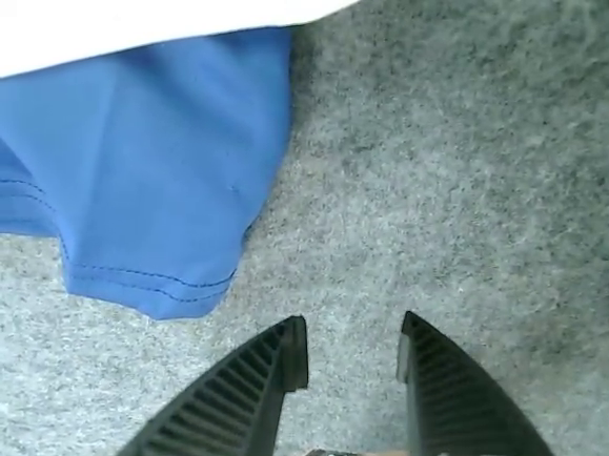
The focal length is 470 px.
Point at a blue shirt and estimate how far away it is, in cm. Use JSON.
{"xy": [138, 158], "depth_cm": 12.4}
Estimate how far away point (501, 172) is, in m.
0.173
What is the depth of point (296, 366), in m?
0.123
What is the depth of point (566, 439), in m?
0.253
